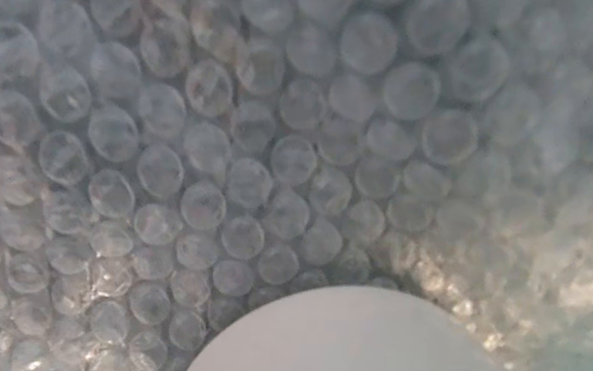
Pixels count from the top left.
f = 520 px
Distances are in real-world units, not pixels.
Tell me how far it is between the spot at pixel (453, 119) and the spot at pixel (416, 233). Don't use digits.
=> two centimetres
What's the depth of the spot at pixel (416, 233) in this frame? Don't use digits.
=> twelve centimetres
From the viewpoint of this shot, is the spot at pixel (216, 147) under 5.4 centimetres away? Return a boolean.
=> false
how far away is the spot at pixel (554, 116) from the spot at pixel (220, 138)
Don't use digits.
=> seven centimetres
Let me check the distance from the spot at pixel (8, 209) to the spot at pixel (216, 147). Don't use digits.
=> five centimetres
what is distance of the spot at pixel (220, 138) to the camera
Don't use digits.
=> ten centimetres
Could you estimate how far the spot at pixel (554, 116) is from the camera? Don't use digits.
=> twelve centimetres
